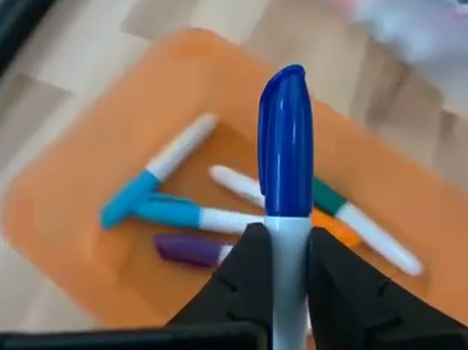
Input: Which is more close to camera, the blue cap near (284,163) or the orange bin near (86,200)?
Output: The blue cap.
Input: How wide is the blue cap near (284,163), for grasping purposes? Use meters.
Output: 0.013 m.
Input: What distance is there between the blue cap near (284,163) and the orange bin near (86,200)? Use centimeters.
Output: 16.8 cm.
